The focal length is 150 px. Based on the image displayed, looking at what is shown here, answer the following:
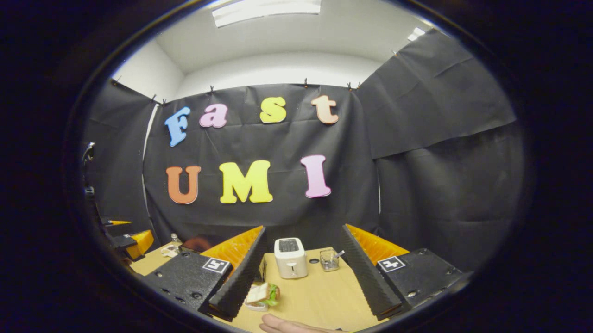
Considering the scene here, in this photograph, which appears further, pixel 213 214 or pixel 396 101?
pixel 213 214

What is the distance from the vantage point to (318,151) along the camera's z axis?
98.6 centimetres

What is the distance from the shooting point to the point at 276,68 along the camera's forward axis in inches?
45.14

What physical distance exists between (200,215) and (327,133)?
1105mm

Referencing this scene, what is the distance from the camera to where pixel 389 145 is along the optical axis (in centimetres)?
82.4

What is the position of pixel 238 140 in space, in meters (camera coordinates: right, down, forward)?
(-0.417, -0.232, 0.958)

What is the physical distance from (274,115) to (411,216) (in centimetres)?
117.4

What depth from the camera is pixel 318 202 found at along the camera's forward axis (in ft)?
3.069

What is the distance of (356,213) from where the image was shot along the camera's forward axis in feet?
3.070

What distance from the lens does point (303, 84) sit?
3.495ft

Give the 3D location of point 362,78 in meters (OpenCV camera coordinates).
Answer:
(0.687, -1.101, 1.193)

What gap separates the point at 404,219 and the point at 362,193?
14.47 inches

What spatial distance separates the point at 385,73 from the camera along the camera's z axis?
0.692 meters

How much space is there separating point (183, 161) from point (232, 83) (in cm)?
87.2

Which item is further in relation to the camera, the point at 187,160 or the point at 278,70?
the point at 278,70

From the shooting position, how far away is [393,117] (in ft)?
2.460

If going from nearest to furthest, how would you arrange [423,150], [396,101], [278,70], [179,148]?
[423,150] < [396,101] < [179,148] < [278,70]

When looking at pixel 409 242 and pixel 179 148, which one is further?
pixel 179 148

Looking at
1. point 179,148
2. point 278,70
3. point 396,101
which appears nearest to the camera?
point 396,101

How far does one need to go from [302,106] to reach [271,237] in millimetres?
1084

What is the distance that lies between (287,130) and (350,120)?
1.604ft

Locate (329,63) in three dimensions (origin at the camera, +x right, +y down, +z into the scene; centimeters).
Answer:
(33.9, -133.5, 121.8)

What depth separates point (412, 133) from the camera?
0.626 meters
